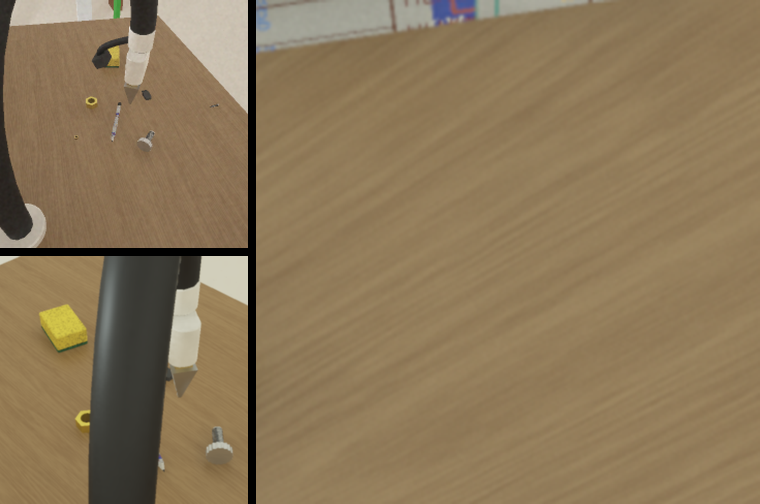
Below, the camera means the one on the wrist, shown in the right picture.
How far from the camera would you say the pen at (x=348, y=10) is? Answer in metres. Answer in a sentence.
Relative to the camera, the pen at (x=348, y=10) sits at a depth of 0.162 m.
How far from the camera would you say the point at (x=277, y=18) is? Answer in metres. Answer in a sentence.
Relative to the camera, the point at (x=277, y=18) sits at a depth of 0.160 m.
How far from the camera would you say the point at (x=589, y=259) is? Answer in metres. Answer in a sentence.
Relative to the camera, the point at (x=589, y=259) sits at a depth of 0.206 m.
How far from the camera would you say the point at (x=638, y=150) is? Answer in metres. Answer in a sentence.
Relative to the camera, the point at (x=638, y=150) sits at a depth of 0.196 m.
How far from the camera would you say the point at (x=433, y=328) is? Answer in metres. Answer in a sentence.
Relative to the camera, the point at (x=433, y=328) sits at a depth of 0.207 m.
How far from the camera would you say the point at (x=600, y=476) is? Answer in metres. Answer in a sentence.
Relative to the camera, the point at (x=600, y=476) sits at a depth of 0.237 m.
